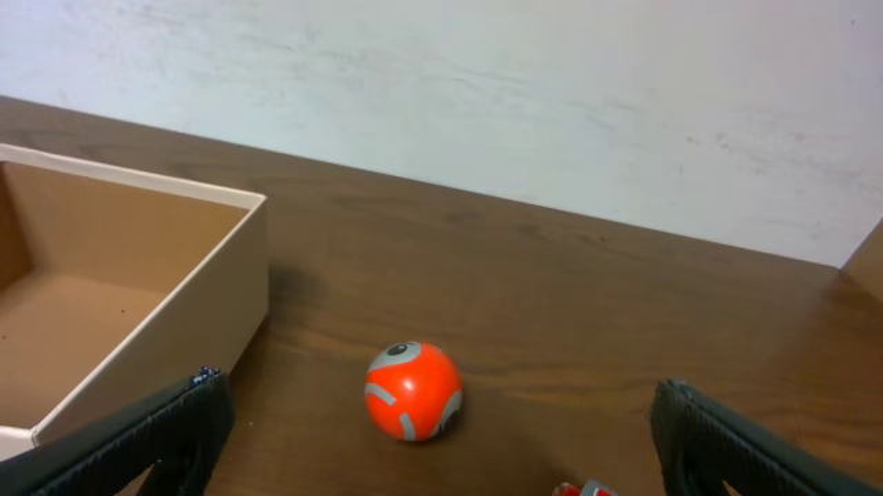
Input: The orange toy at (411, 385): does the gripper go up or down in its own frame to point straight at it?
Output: Down.
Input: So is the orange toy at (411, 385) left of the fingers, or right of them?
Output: Left.
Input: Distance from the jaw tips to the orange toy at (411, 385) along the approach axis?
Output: About 12.1 centimeters.
